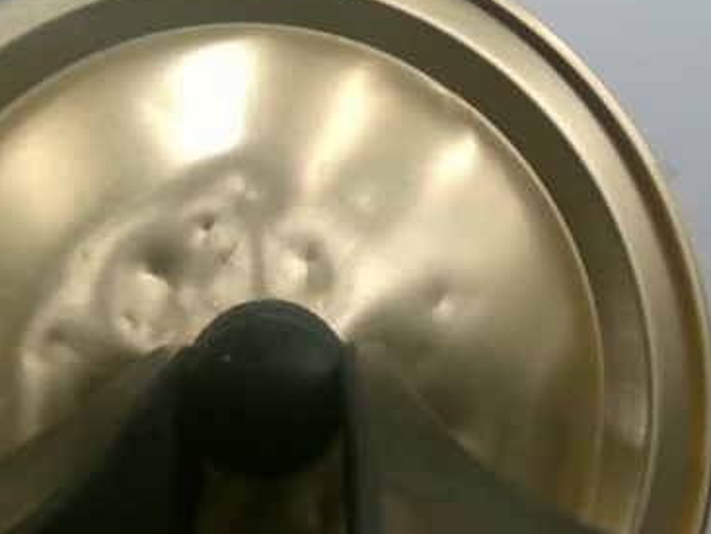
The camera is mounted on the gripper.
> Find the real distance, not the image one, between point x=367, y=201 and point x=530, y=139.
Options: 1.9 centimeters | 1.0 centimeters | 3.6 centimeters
3.6 centimeters
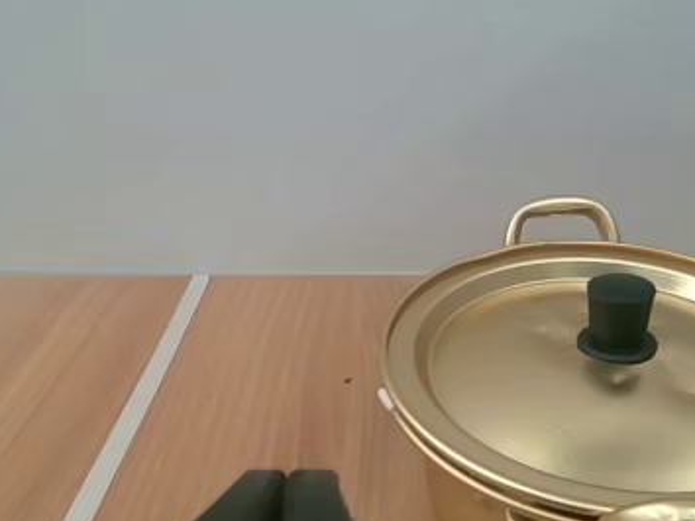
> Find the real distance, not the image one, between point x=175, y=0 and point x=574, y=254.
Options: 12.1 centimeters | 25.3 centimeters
25.3 centimeters
